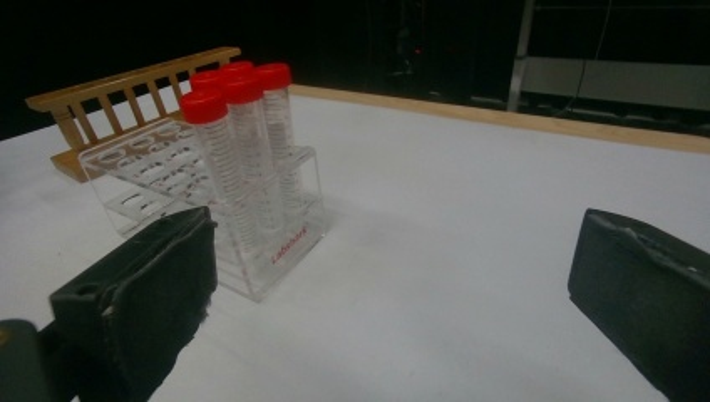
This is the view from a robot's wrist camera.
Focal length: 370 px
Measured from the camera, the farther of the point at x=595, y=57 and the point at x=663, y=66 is the point at x=595, y=57.
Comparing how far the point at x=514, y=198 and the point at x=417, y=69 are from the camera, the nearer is the point at x=514, y=198.
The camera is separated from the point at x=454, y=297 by 0.22 metres.
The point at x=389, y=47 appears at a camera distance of 1.84 metres.
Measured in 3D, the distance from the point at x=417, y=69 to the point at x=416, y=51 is 0.16 metres.
